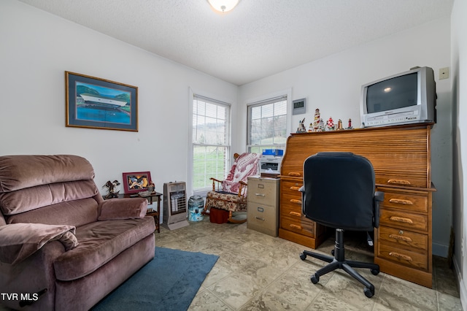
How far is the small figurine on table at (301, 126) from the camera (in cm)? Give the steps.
Opposite edges: (303, 117), (304, 132)
True size ~ 20.3 cm
Size in pixels = sqrt((304 - 303)**2 + (132 - 117)**2) = 15 px
Focal length ~ 200 px
Distance from the camera = focal length * true size / size in pixels = 200 * 20.3 / 15 = 270.7 cm
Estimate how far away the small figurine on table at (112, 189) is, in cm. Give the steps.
Opposite edges: (110, 180), (110, 198)
True size ~ 23.9 cm
Size in pixels = 198 - 180 = 18 px
Distance from the camera = focal length * true size / size in pixels = 200 * 23.9 / 18 = 265.6 cm
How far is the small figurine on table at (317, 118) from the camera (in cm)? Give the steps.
Opposite edges: (316, 108), (317, 131)
True size ~ 32.0 cm
Size in pixels = sqrt((317 - 316)**2 + (131 - 108)**2) = 23 px
Distance from the camera = focal length * true size / size in pixels = 200 * 32.0 / 23 = 278.3 cm
